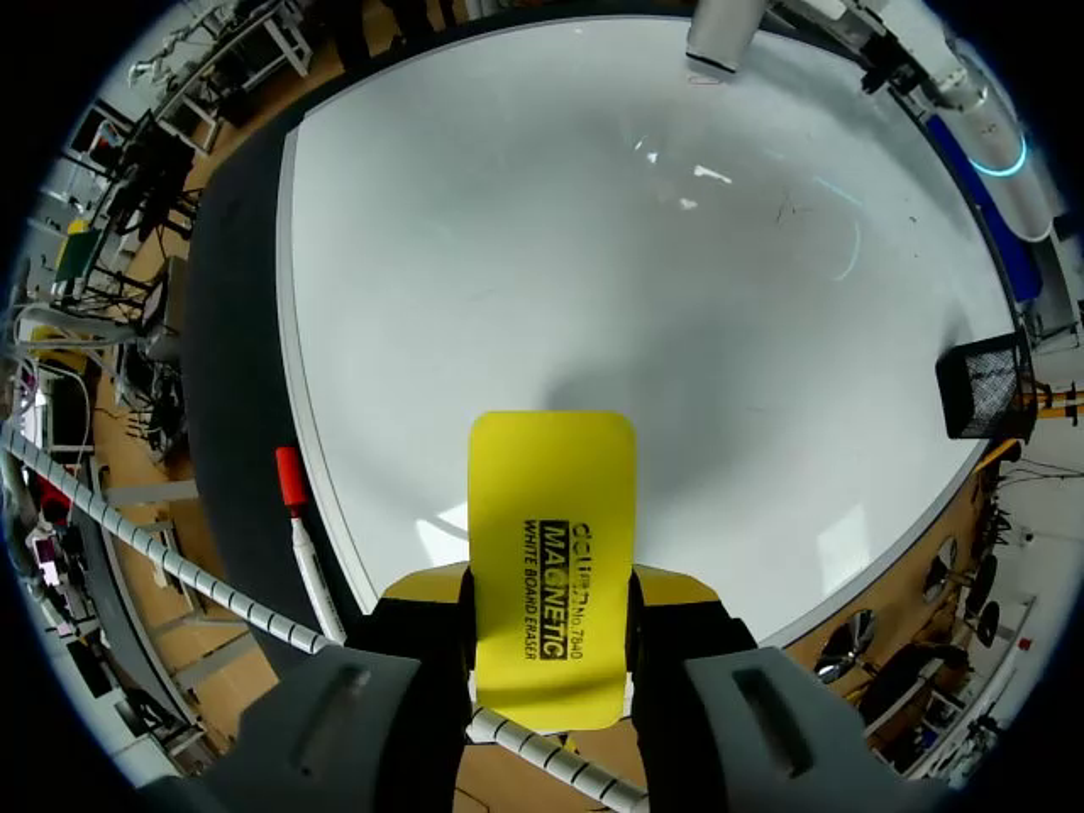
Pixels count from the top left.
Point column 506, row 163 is 0.0 cm above the table.
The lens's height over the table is 17.8 cm.
